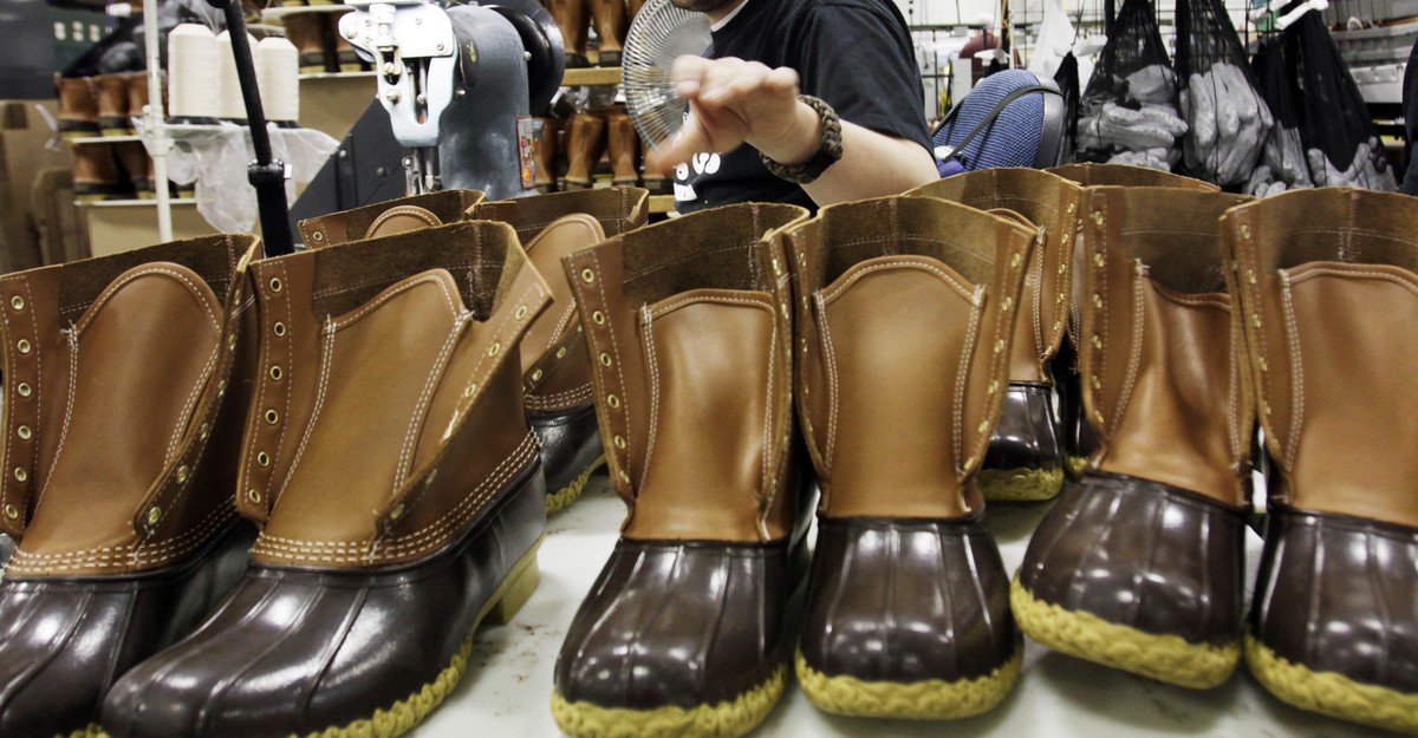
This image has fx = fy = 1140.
Prompt: For the white thread spool at (192,72), is its width over 1 inch? Reply YES or NO.
Response: YES.

Prompt: What's the minimum gripper opening that fits around the boot tongue at (122,404)? (in inches) Tell me briefly.
Response: Looks like 3.0 inches.

Prompt: From end to end, how long is the white thread spool at (192,72)? (in inches) Tell me briefly.
Response: I'd say 5.9 inches.

Prompt: What's the distance to the boot tongue at (122,404) from the camera position? (in inches) Tell me briefly.
Response: It's 23.3 inches away.

